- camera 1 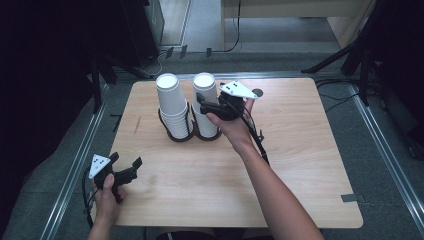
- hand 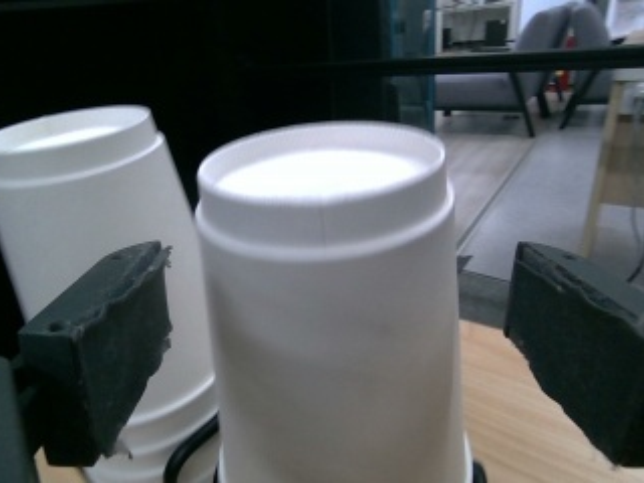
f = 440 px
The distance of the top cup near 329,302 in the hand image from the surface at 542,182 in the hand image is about 263.7 cm.
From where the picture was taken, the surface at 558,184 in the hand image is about 238.1 cm away.
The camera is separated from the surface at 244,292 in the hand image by 9.9 cm.
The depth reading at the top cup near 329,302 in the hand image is 9.4 cm.
